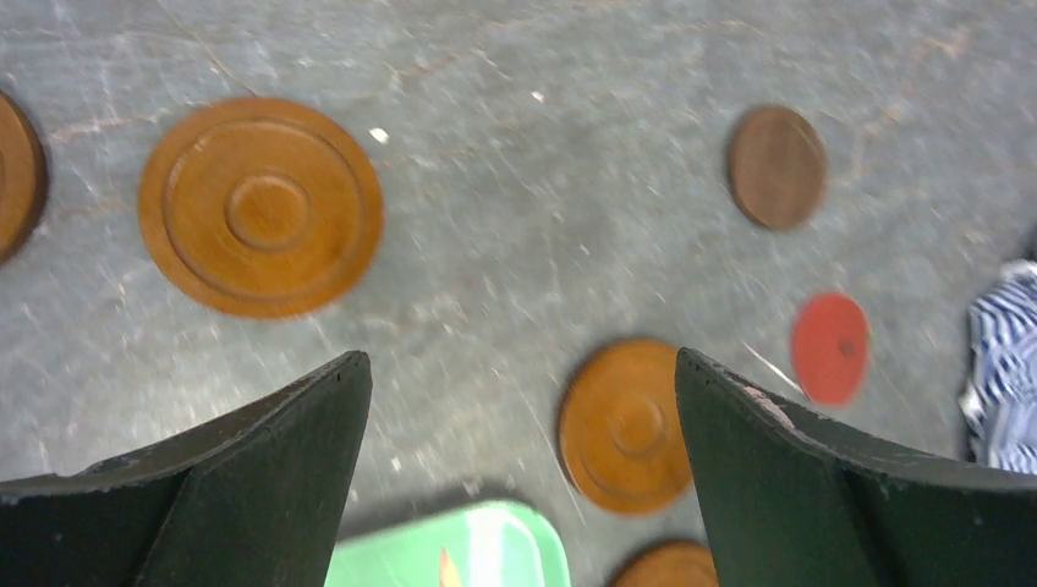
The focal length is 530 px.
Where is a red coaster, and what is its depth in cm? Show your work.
Location: (829, 333)
Edge pixels: (829, 292), (829, 404)
Span in the image = 404 - 292 = 112 px
Actual span: about 8.4 cm
Depth = focal length * actual span / span in the image = 530 * 8.4 / 112 = 39.8 cm
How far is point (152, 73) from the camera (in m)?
0.250
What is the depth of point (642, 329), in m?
0.342
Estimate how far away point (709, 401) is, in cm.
12.0
